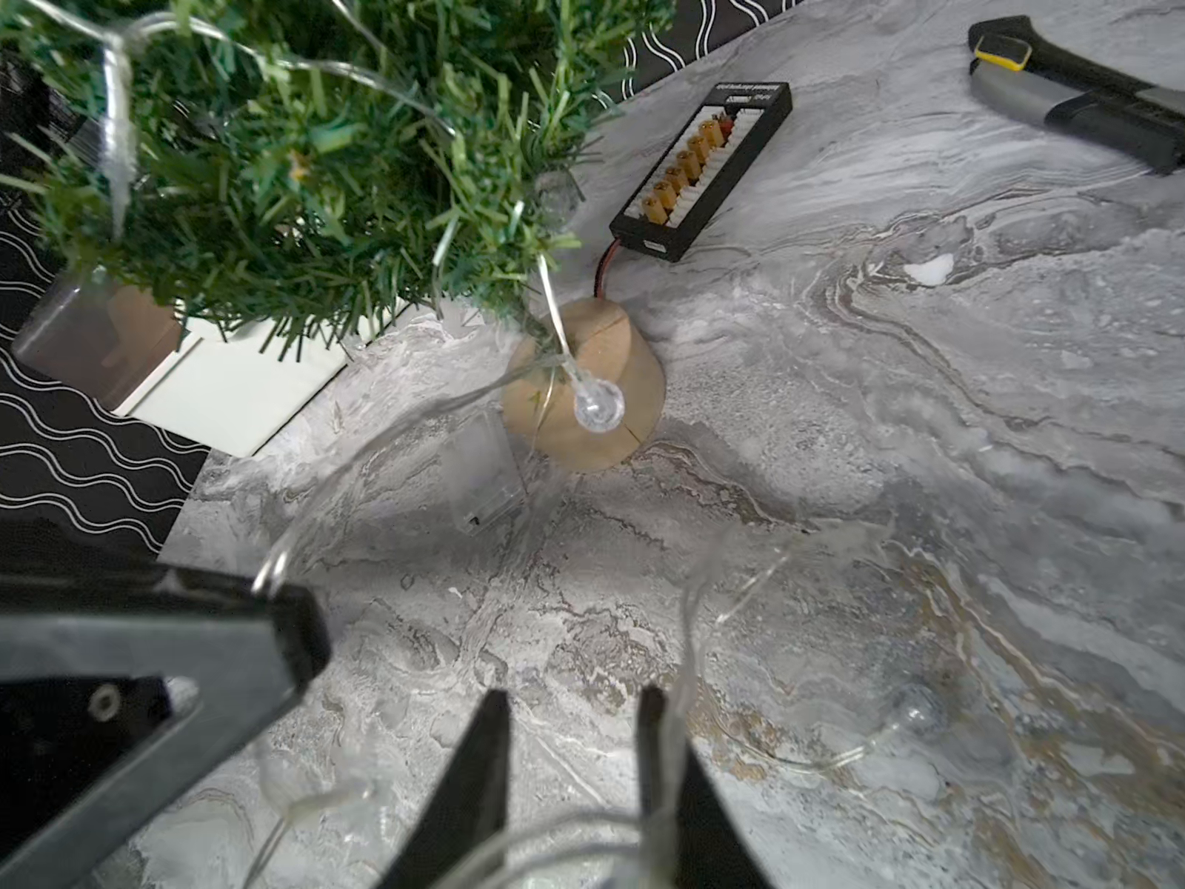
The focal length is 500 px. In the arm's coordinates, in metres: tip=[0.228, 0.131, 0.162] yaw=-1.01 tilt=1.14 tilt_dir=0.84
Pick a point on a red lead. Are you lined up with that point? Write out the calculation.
Red lead: pixel (605, 269)
Going straight down, the gripper lands at: (775, 766)
Gap right in the picture ≈ -0.068 m
Gap up in the picture ≈ 0.322 m
Picture right, in the arm's axes = (cos(yaw), sin(yaw)) = (cos(-1.01), sin(-1.01)) = (0.532, -0.847)
Picture up, in the arm's axes = (-sin(yaw), cos(yaw)) = (0.847, 0.532)
Move = gap right × picture right + gap up × picture up = -0.068 × (0.532, -0.847) + 0.322 × (0.847, 0.532) = (0.237, 0.229) m
New position = tip + move = (0.228, 0.131) + (0.237, 0.229) = (0.465, 0.360) m
Length of the move = √(0.237² + 0.229²) = 0.330 m
Lined up (within 0.02 m)? 0.330 ≥ 0.02, so no
